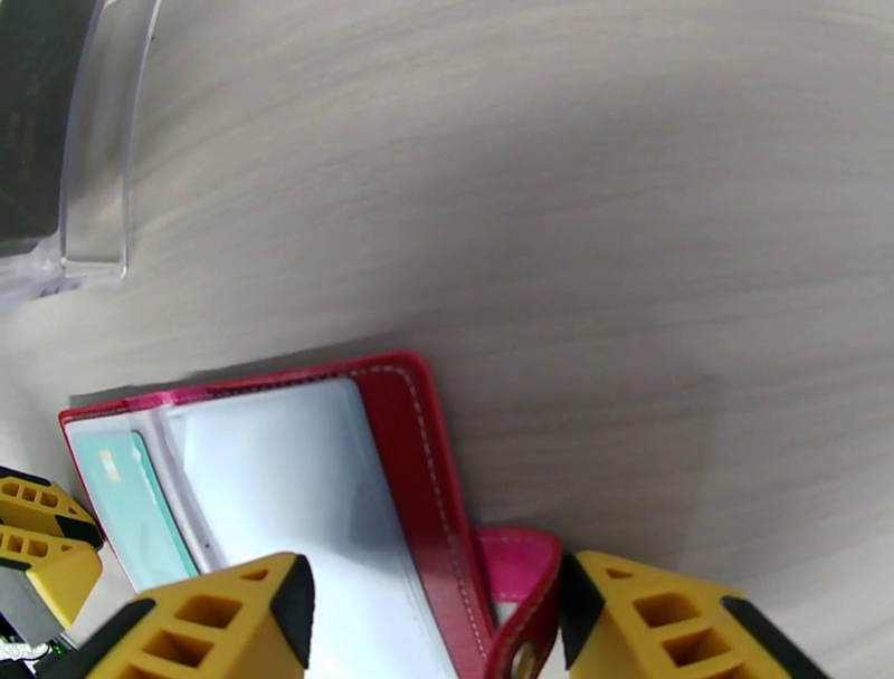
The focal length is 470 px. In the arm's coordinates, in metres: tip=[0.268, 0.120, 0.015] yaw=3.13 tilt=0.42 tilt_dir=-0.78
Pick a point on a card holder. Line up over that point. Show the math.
Card holder: pixel (469, 568)
Spot straight below the gripper: (460, 566)
Offset right in the picture: about 0.002 m
Offset up in the picture: about 0.000 m
Picture right, in the arm's axes = (cos(yaw), sin(yaw)) = (cos(3.13), sin(3.13)) = (-1.000, 0.012)
Picture up, in the arm's axes = (-sin(yaw), cos(yaw)) = (-0.012, -1.000)
Move = offset right * picture right + offset up * picture up = 0.002 * (-1.000, 0.012) + 0.000 * (-0.012, -1.000) = (-0.002, 0.000) m
Target = tip + move = (0.268, 0.120) + (-0.002, 0.000) = (0.266, 0.120) m
Distance to move = sqrt((-0.002)^2 + 0.000^2) = 0.002 m
Lined up to begin with (within 0.02 m)? 0.002 < 0.02, so yes
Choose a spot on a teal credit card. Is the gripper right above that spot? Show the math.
Teal credit card: pixel (113, 460)
Spot straight below the gripper: (460, 566)
Offset right in the picture: about -0.114 m
Offset up in the picture: about 0.008 m
Picture right, in the arm's axes = (cos(yaw), sin(yaw)) = (cos(3.13), sin(3.13)) = (-1.000, 0.012)
Picture up, in the arm's axes = (-sin(yaw), cos(yaw)) = (-0.012, -1.000)
Move = offset right * picture right + offset up * picture up = -0.114 * (-1.000, 0.012) + 0.008 * (-0.012, -1.000) = (0.114, -0.009) m
Target = tip + move = (0.268, 0.120) + (0.114, -0.009) = (0.382, 0.111) m
Distance to move = sqrt(0.114^2 + (-0.009)^2) = 0.114 m
Lined up (within 0.02 m)? 0.114 >= 0.02, so no
